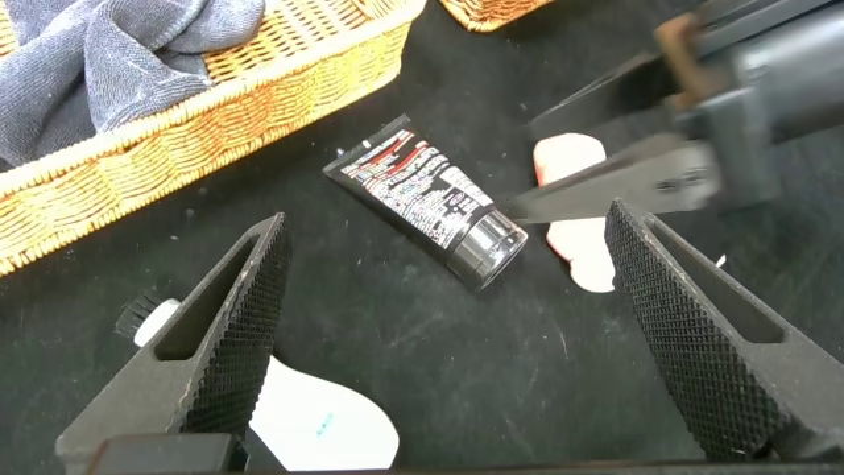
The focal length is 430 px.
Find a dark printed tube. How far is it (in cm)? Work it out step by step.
Position in the image: (393, 172)
Edge pixels: (404, 228), (460, 170)
Apparent size = sqrt((460 - 404)^2 + (228 - 170)^2) = 81 px
Real size ≈ 5.1 cm
Distance from the camera = focal length * real size / apparent size = 430 * 5.1 / 81 = 27.1 cm
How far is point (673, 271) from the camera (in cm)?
9.3
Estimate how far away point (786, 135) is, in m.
0.171
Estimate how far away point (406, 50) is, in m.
0.334
